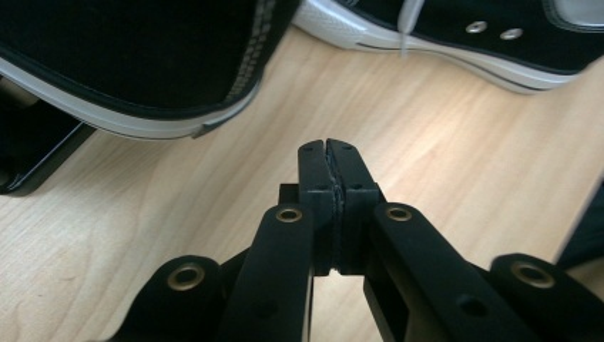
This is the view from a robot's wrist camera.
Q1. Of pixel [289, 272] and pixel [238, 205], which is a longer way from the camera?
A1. pixel [238, 205]

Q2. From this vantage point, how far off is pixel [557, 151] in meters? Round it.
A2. 0.24

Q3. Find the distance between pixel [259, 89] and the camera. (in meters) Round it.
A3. 0.21

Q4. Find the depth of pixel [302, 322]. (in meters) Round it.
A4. 0.05

